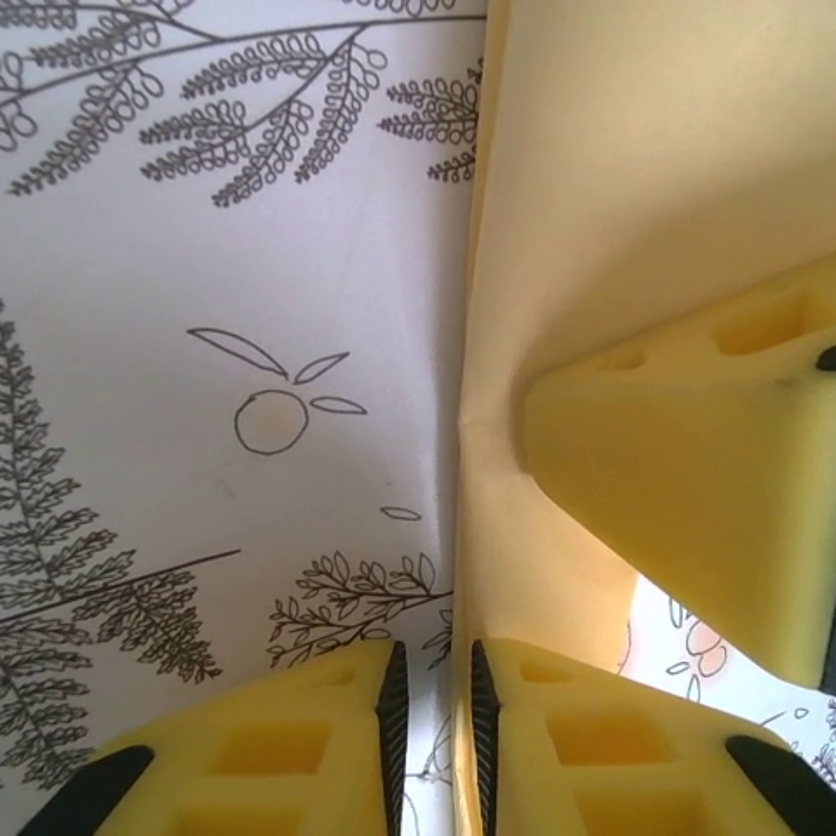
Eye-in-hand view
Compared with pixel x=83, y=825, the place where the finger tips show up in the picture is higher.
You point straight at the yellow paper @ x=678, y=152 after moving 0.023 meters right and 0.066 meters up.
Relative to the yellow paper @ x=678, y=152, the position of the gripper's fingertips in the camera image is lower.
